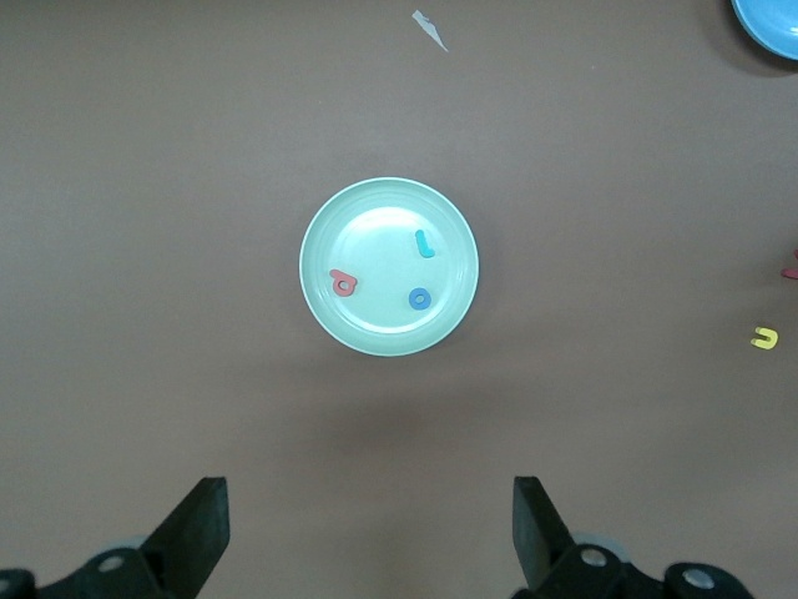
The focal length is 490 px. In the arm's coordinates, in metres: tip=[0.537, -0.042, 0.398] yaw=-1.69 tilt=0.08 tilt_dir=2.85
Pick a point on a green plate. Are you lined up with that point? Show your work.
Green plate: pixel (374, 224)
Going straight down, the gripper lands at: (398, 301)
Error right in the image ≈ -0.026 m
Error up in the image ≈ 0.089 m
Image right, in the arm's axes = (cos(yaw), sin(yaw)) = (cos(-1.69), sin(-1.69)) = (-0.119, -0.993)
Image up, in the arm's axes = (-sin(yaw), cos(yaw)) = (0.993, -0.119)
Move = error right × image right + error up × image up = -0.026 × (-0.119, -0.993) + 0.089 × (0.993, -0.119) = (0.091, 0.015) m
Goal = tip + move = (0.537, -0.042) + (0.091, 0.015) = (0.628, -0.027) m
Distance to move = √(0.091² + 0.015²) = 0.092 m
Lined up (within 0.02 m)? 0.092 ≥ 0.02, so no
